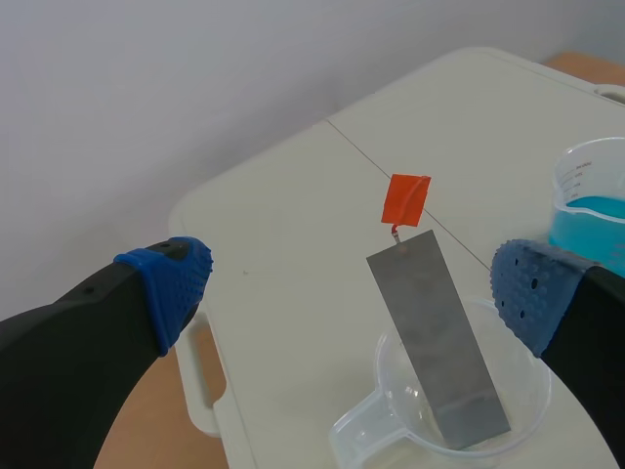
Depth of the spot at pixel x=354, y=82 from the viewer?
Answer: 72.6 centimetres
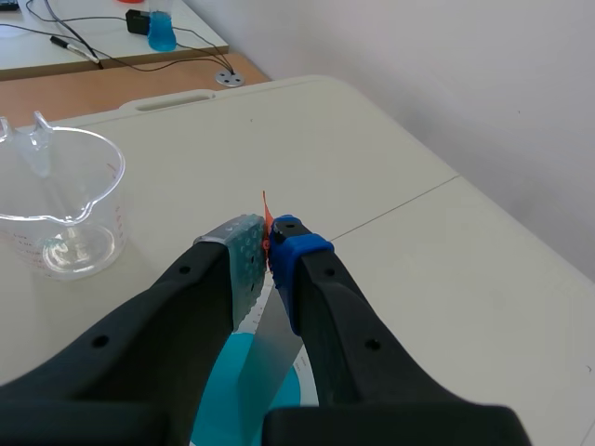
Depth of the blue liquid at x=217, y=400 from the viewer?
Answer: 23.3 centimetres
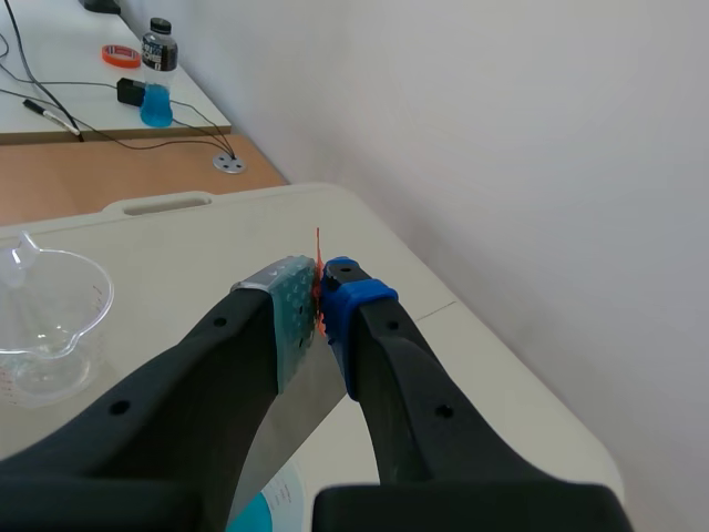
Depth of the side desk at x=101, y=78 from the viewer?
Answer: 103.9 centimetres
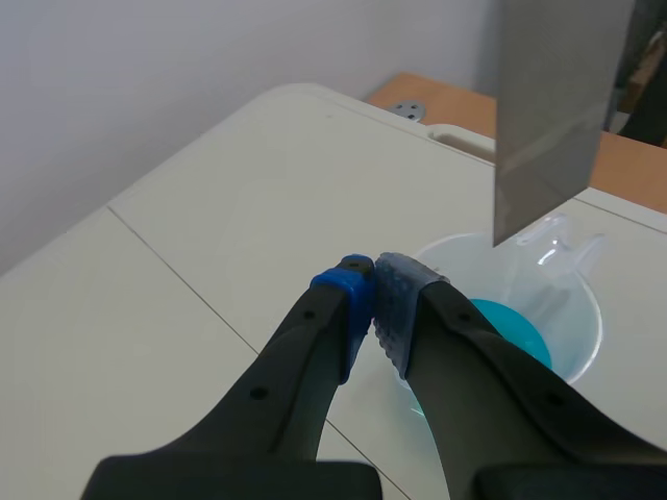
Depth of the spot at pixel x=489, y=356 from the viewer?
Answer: 6.8 centimetres
